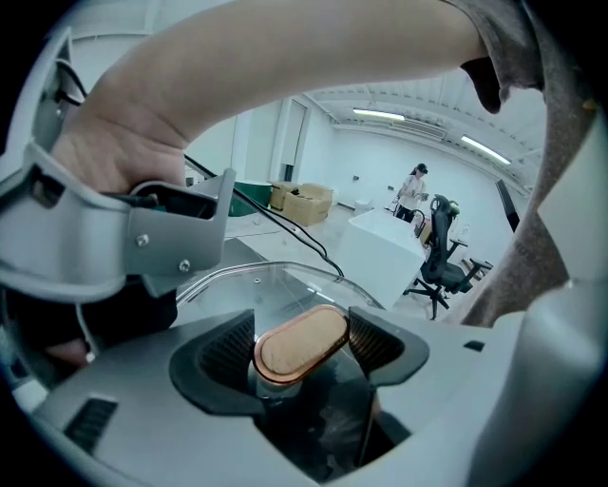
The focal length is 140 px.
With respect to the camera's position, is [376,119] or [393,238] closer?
[393,238]

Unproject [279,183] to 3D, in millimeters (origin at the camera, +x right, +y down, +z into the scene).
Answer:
(-471, -1209, 2855)

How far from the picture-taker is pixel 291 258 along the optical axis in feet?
5.232

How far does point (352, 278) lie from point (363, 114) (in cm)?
458.8

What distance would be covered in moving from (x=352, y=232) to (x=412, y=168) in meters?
3.857

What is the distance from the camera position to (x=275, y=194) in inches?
109.04

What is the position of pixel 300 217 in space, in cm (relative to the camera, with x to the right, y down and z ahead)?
(-2.8, -40.9, 246.3)

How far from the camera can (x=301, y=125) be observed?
10.543 feet

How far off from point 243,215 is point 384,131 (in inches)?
167.58

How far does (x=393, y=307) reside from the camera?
1285 millimetres

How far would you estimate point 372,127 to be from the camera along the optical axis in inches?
126.44

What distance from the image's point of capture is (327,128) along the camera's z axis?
3764 millimetres

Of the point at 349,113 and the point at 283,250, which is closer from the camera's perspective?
the point at 283,250

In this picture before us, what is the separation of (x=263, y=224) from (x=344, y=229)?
1538 mm

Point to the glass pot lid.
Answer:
(241, 296)

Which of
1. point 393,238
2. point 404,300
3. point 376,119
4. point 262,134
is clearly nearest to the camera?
point 393,238

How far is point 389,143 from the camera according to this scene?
3.378 m

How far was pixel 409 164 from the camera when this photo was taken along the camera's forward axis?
323.7 centimetres
